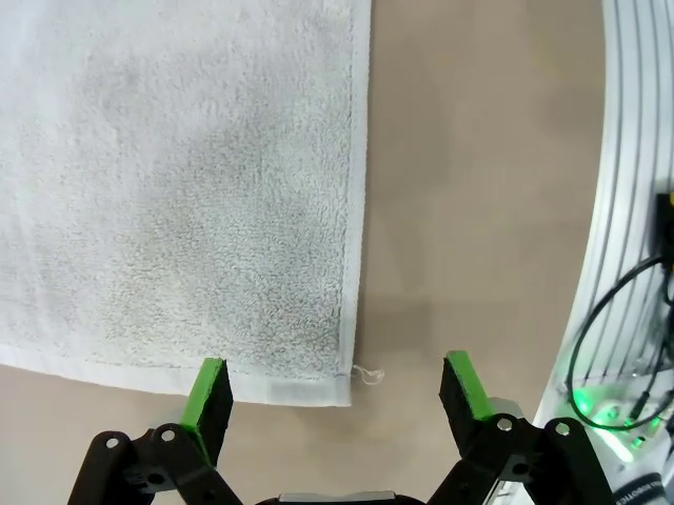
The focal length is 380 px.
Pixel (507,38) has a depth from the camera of 13 cm.
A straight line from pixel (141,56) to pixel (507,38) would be 15 cm long.
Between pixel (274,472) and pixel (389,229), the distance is 16 cm.
